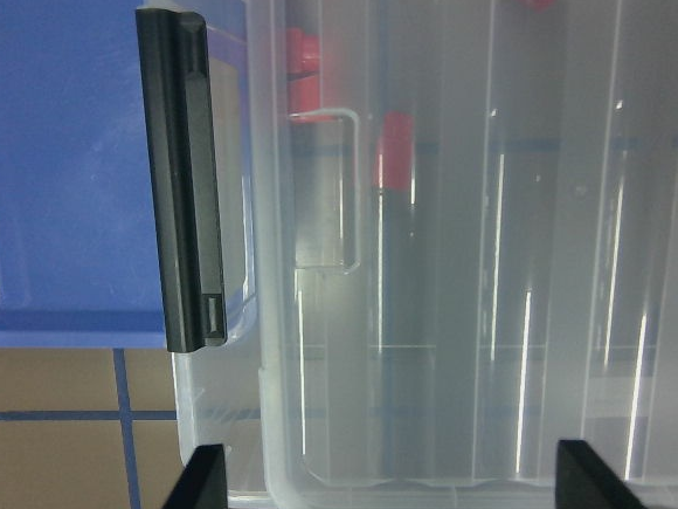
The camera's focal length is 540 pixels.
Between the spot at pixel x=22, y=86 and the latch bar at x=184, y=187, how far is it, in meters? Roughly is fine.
around 0.26 meters
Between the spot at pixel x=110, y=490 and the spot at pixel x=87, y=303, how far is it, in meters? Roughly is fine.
around 0.19 meters
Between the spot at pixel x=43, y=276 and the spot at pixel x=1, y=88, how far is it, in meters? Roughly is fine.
around 0.16 meters
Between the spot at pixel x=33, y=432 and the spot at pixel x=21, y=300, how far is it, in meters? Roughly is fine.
around 0.13 meters
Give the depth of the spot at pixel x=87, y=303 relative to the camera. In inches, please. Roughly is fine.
around 19 inches
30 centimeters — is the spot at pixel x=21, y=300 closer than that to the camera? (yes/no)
no
